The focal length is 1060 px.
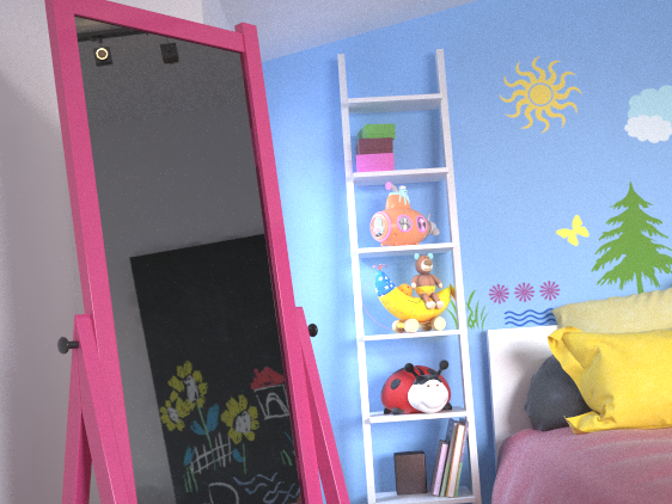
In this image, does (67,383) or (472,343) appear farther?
(472,343)

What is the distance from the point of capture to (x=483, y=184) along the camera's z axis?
157 inches

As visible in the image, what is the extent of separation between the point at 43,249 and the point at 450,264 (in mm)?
1818

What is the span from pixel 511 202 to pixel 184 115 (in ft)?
6.93

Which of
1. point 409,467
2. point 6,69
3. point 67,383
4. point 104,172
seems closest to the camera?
point 104,172

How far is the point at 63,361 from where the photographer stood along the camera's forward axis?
2.60 metres

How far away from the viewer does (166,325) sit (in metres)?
1.95

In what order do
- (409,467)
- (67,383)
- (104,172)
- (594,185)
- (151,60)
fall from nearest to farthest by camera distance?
(104,172) < (151,60) < (67,383) < (409,467) < (594,185)

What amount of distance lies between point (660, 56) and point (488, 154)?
0.76 meters

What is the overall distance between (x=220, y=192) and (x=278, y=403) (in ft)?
1.41

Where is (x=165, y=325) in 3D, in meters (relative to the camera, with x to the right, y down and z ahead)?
(-0.31, 0.13, 1.95)

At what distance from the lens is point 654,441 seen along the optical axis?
9.35 ft

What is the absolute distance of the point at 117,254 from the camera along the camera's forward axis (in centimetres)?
191

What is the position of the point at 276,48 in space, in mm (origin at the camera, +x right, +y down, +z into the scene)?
(-208, -729, 3907)

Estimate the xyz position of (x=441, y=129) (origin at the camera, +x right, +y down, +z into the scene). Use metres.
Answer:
(0.39, -0.45, 3.91)

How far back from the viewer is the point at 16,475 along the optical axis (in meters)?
2.17

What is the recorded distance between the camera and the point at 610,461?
2670mm

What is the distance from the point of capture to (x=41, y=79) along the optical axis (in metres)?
2.62

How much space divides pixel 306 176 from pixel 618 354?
1.36 meters

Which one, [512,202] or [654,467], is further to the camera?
[512,202]

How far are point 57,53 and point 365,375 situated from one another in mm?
2017

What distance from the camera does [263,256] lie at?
2.17 metres

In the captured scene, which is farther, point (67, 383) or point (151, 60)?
point (67, 383)
